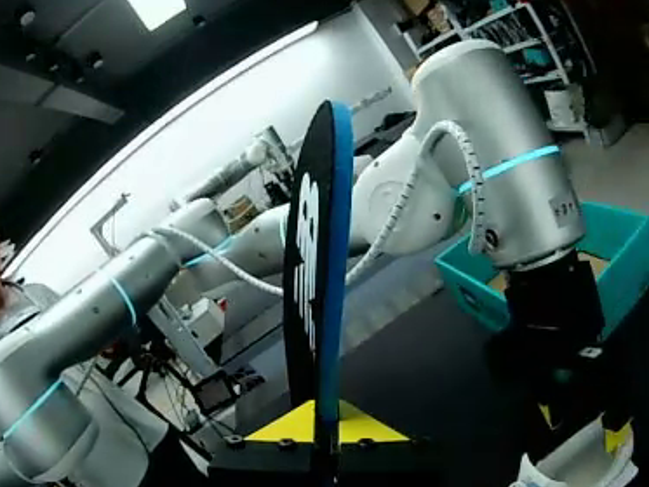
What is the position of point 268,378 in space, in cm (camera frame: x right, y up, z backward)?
(-18.4, -44.0, -113.4)

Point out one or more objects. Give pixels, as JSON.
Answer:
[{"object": "insole", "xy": [315, 273]}]

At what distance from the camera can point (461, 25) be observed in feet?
10.854

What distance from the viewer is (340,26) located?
4.440m

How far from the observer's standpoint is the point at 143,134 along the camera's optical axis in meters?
4.178

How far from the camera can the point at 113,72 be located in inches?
141.68

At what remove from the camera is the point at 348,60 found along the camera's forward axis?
14.838ft

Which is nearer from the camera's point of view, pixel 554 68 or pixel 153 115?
pixel 554 68

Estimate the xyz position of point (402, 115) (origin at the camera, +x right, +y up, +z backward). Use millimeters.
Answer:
(1016, 1688, -4527)

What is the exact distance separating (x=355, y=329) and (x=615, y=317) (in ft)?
2.235

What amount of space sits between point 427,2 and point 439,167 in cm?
472.9

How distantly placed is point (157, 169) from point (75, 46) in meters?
2.089

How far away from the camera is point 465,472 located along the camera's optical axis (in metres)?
0.448

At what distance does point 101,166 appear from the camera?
13.835 ft

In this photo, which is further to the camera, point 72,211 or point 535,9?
point 72,211

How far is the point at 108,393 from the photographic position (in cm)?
94.7

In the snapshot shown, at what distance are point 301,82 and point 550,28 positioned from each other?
10.223 feet

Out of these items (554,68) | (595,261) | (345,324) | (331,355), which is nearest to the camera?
(331,355)
